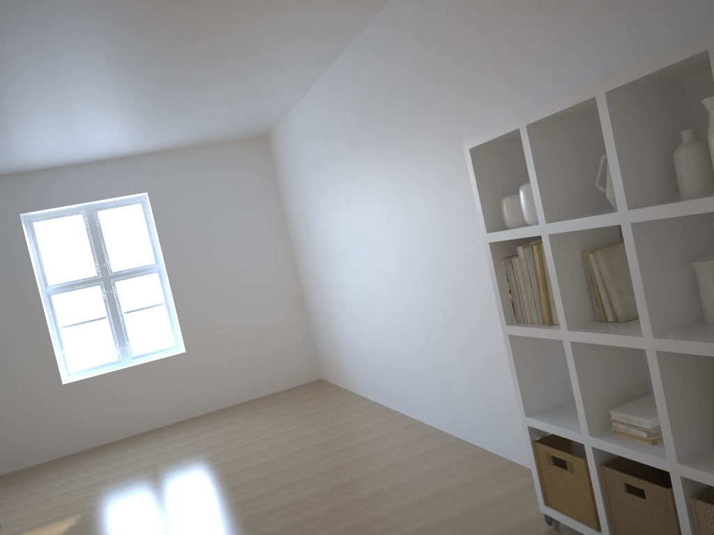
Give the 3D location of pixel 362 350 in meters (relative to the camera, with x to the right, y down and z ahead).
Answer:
(0.05, 0.65, 5.52)

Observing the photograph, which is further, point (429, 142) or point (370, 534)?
point (429, 142)

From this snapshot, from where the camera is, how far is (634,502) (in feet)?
7.20

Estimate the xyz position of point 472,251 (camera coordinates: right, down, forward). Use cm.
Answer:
(65, -15, 346)

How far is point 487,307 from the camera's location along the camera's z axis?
3.45m

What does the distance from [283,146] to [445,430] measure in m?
3.44

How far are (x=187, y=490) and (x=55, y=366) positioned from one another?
8.43 feet

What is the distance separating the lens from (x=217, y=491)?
4.15m

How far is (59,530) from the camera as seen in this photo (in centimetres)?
408

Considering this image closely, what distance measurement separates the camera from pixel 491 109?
3.01 m

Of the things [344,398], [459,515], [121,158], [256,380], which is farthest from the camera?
[256,380]

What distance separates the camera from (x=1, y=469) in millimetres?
5878

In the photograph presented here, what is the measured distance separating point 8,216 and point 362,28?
4.02 metres

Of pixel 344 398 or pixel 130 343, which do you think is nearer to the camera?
pixel 344 398

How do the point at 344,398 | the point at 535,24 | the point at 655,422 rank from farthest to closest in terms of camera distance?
the point at 344,398 > the point at 535,24 > the point at 655,422

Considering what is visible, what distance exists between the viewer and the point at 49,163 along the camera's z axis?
19.2ft

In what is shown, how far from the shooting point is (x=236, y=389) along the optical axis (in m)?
6.68

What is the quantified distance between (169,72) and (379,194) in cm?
163

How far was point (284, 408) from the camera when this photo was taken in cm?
602

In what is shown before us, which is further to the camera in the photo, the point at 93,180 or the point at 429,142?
the point at 93,180

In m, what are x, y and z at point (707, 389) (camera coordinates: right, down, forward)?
(1.14, 0.36, 2.01)

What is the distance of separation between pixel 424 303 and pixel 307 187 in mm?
2249

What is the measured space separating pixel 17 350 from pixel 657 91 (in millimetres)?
5946
